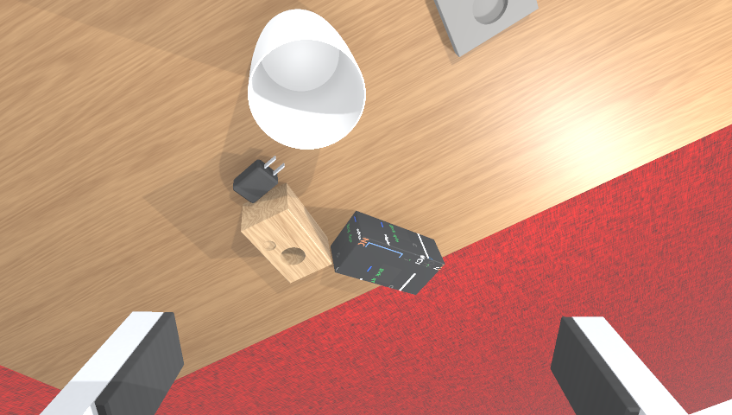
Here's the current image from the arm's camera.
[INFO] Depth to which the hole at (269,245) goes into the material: 0.3cm
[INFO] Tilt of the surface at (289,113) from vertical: 3°
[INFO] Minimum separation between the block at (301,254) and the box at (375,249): 1.0cm
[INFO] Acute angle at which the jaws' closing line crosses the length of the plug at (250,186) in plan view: 38°
